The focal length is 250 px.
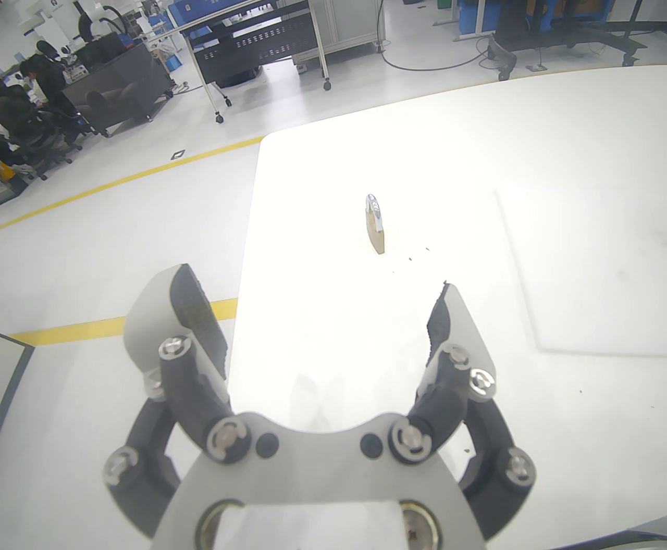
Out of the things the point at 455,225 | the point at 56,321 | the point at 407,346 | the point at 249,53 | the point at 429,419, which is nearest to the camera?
the point at 429,419

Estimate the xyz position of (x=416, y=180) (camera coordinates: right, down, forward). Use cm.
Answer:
(12.9, -13.1, 34.6)

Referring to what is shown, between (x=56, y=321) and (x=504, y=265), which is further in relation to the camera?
(x=56, y=321)

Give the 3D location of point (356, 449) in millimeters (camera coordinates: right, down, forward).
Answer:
(8, 43, 60)

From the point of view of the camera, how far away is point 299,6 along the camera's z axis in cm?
195.9

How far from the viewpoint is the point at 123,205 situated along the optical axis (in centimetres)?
195.1

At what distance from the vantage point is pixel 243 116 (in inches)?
95.07

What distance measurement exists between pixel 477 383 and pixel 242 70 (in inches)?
117.56

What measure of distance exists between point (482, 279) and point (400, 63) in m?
2.984

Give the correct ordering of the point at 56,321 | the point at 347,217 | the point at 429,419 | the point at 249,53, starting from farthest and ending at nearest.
the point at 249,53
the point at 56,321
the point at 347,217
the point at 429,419

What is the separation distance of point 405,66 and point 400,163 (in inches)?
106.05

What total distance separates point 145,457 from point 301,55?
11.103 ft

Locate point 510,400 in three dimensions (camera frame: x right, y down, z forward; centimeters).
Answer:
(15.2, 10.3, 19.4)

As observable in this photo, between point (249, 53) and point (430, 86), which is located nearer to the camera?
point (430, 86)

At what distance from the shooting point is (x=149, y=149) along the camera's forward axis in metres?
2.482

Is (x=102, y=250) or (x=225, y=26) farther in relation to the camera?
(x=225, y=26)

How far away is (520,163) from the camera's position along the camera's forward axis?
31.7cm

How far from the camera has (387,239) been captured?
30.7 cm

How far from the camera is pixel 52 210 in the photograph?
7.453ft

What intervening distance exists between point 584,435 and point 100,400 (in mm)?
1520

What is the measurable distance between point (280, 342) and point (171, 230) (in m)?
1.665

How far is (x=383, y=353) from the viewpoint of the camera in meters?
0.239

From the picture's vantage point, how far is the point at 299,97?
237.1 centimetres
